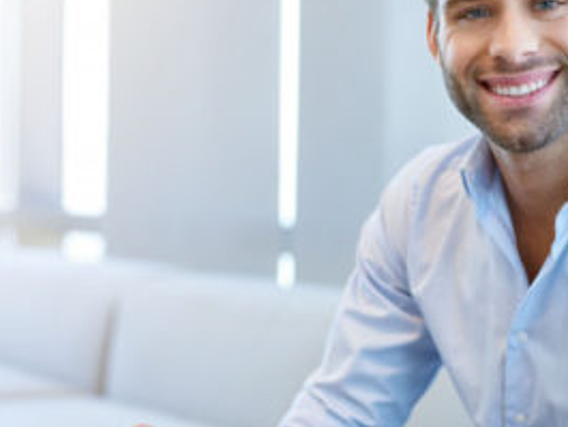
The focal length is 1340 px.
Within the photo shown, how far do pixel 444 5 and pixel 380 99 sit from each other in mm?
1495

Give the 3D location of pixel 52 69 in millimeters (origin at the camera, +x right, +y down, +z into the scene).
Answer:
(-815, -504, 4743)

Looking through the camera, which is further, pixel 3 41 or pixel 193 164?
pixel 3 41

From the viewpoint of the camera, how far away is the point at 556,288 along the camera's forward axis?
1361 millimetres

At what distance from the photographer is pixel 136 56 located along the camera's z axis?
154 inches

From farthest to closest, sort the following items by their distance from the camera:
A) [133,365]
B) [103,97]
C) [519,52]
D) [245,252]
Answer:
[103,97] > [245,252] > [133,365] > [519,52]

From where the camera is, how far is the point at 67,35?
4.66 m

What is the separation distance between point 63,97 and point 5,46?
48cm

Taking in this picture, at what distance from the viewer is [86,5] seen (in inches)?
179

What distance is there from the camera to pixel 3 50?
507 cm

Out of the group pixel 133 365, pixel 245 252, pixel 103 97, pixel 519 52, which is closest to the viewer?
pixel 519 52

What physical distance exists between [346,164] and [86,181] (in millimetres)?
1733

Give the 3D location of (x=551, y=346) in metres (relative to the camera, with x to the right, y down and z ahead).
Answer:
(0.27, 0.14, 1.36)

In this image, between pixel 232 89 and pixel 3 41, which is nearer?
pixel 232 89

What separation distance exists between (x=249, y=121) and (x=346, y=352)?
1.92 m

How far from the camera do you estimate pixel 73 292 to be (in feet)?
10.4

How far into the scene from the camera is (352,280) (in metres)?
1.65

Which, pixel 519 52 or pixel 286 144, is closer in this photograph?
pixel 519 52

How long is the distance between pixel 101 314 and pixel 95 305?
0.04m

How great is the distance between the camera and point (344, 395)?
1561mm

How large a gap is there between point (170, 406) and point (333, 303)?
1.65ft

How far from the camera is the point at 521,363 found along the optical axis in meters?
1.38

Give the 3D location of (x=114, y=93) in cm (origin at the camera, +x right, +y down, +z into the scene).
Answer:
(-50, -36, 401)
